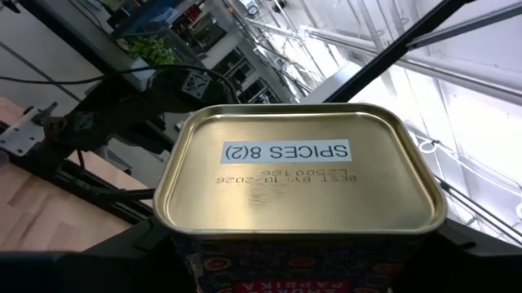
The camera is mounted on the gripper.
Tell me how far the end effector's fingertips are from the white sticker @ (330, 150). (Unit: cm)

3.9

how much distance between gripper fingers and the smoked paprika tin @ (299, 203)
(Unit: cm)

4.3

